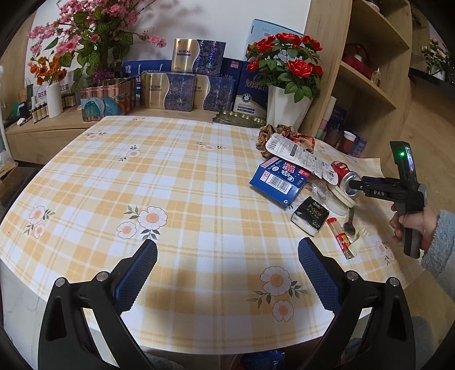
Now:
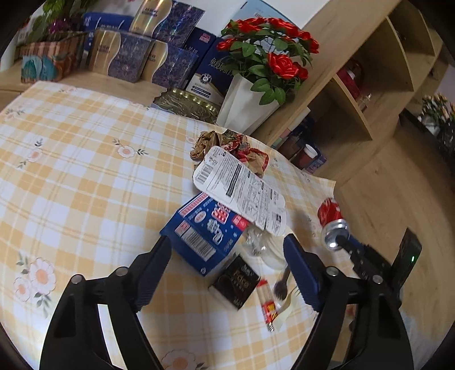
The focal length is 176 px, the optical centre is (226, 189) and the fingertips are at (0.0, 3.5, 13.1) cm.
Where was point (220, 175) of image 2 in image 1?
[284, 145]
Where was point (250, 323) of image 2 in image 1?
[330, 250]
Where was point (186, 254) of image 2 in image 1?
[271, 192]
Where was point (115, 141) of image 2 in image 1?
[198, 143]
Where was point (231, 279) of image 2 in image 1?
[307, 209]
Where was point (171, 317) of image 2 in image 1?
[266, 238]
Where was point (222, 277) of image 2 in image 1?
[300, 207]
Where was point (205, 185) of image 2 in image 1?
[275, 150]
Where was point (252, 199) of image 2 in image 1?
[309, 162]
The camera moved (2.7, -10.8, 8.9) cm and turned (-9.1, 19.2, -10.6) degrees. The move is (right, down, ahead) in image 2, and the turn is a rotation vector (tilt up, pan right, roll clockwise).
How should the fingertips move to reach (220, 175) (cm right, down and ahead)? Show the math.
Same point in image 1: (284, 145)
Lens distortion: small
Corrected for the turn = (284, 145) rotated by (9.1, -19.2, 10.6) degrees = (234, 124)
Disparity in y = 124 - 175 = -51 px
Pixels from centre = 124 - 189 = -65 px
Depth = (focal length · move down - pixels from centre · move ahead) / disparity = (176 · (-10.8) - (-65) · 8.9) / (-51) = (-1900.8 - (-578.5)) / (-51) = -1322.3 / (-51) = 25.9 cm
Right of the camera = (x - centre x) · depth / focal length = (220 - 226) · 25.9 / 176 = -0.9 cm
Down from the camera = (y - centre y) · depth / focal length = (175 - 189) · 25.9 / 176 = -2.1 cm
Offset = (right, down, depth) - fingertips = (-0.9, -2.1, 25.9) - (0.0, 3.5, 13.1) = (-0.9, -5.6, 12.8) cm
Would the fingertips close on that exact spot? no
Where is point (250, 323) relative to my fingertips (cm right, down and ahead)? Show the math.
Same point in image 1: (330, 250)
Lens distortion: too large to triangulate
Estimated depth ≈ 18.5 cm
Right of the camera ≈ 3.3 cm
Down from the camera ≈ 18.3 cm
Offset = (right, down, depth) - fingertips = (3.3, 18.3, 18.5) - (0.0, 3.5, 13.1) = (3.3, 14.8, 5.4) cm
Would the fingertips close on that exact spot? no
